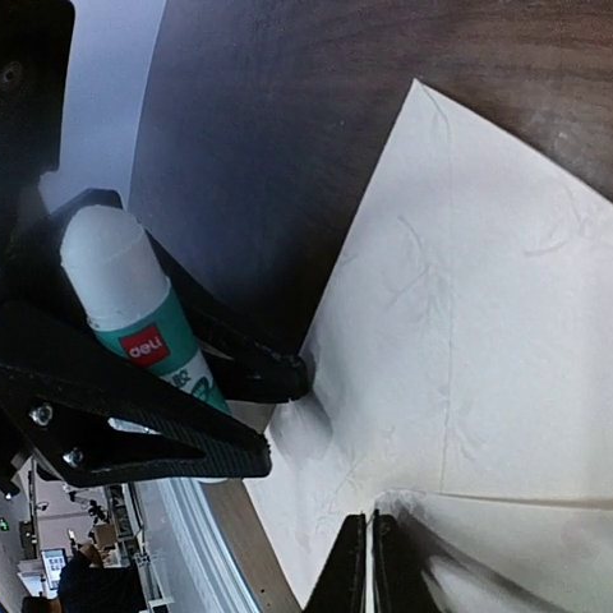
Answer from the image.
Relative to the end effector, the white glue stick near (121, 286) falls on the left.
The approach depth from the fingertips to the white glue stick near (121, 286) is about 15 millimetres.
